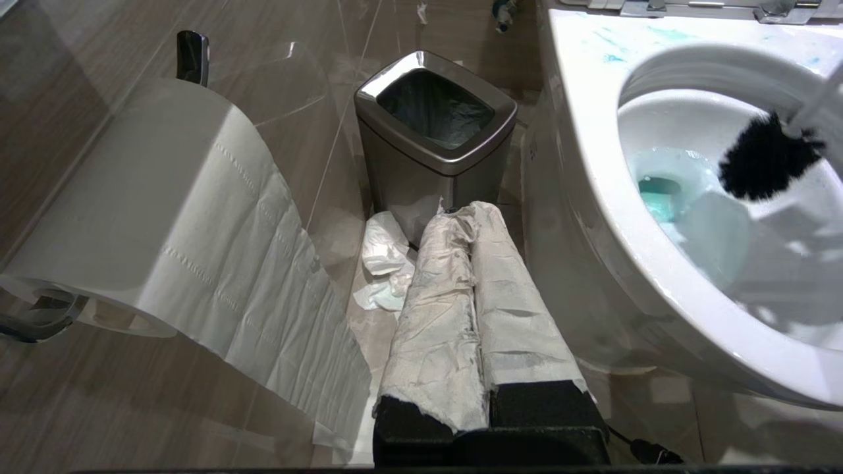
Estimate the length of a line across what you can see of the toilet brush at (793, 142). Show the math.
True span ≈ 8.2 cm
Edges: (775, 113), (809, 167)
Apparent span = sqrt((809 - 775)^2 + (167 - 113)^2) = 64 px
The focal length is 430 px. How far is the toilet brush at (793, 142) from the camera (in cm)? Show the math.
Depth = focal length * true span / apparent span = 430 * 8.2 / 64 = 55.1 cm
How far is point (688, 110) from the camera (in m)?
0.59
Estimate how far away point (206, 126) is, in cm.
18.3
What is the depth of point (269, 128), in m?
0.42
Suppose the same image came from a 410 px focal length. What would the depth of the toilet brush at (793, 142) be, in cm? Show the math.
Depth = focal length * true span / apparent span = 410 * 8.2 / 64 = 52.5 cm
